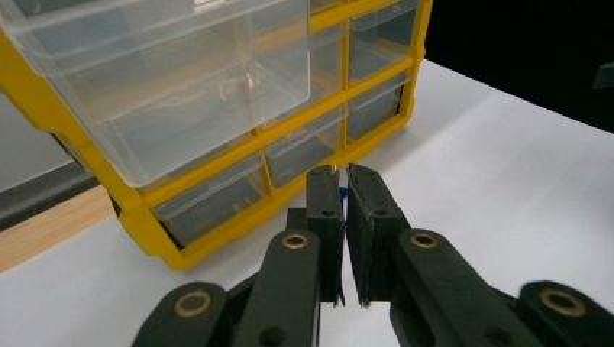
How far into the scene is point column 154, row 250, counting from the camera?
A: 14 cm
B: 9 cm
C: 29 cm
D: 20 cm
C
How far into the scene is point column 312, row 242, counting from the camera?
A: 7 cm
B: 15 cm
A
How far into the scene is point column 291, row 28, counting from the camera?
A: 16 cm
B: 10 cm
A
